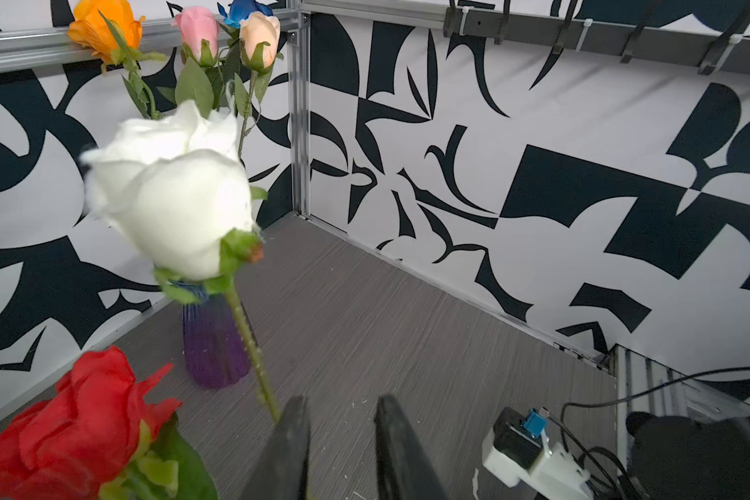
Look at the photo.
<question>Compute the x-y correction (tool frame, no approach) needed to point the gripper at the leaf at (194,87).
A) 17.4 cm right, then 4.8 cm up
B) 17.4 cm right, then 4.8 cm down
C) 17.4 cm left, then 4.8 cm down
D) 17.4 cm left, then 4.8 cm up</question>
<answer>D)</answer>
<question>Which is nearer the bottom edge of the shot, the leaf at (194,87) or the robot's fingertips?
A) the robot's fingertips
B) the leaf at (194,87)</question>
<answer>A)</answer>
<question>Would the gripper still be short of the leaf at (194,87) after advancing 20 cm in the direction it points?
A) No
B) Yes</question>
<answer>B)</answer>
